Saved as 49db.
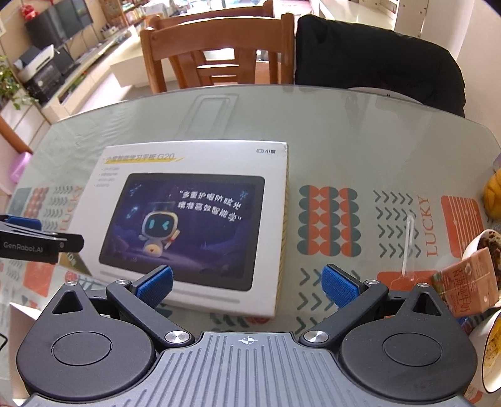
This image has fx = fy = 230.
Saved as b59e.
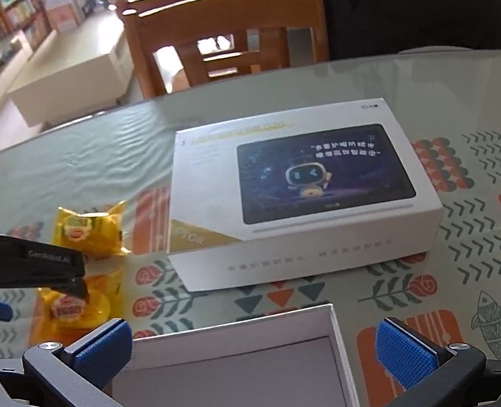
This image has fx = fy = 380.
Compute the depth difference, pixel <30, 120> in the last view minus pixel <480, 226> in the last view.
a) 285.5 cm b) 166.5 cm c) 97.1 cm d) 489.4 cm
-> b) 166.5 cm
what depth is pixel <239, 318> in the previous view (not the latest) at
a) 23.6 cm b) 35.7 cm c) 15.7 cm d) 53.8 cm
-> a) 23.6 cm
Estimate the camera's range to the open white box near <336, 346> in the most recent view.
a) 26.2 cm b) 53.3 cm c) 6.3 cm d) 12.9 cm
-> a) 26.2 cm
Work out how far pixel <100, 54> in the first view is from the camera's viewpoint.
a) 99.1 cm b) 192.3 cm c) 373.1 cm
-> b) 192.3 cm
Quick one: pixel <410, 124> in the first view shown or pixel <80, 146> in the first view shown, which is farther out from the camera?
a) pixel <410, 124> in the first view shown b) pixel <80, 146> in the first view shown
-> b) pixel <80, 146> in the first view shown
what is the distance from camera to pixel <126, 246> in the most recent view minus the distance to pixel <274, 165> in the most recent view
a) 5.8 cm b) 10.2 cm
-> a) 5.8 cm
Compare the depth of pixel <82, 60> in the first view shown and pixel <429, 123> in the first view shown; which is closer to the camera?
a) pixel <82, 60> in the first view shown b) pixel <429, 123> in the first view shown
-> b) pixel <429, 123> in the first view shown
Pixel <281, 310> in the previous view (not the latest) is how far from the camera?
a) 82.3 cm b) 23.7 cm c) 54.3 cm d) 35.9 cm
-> b) 23.7 cm
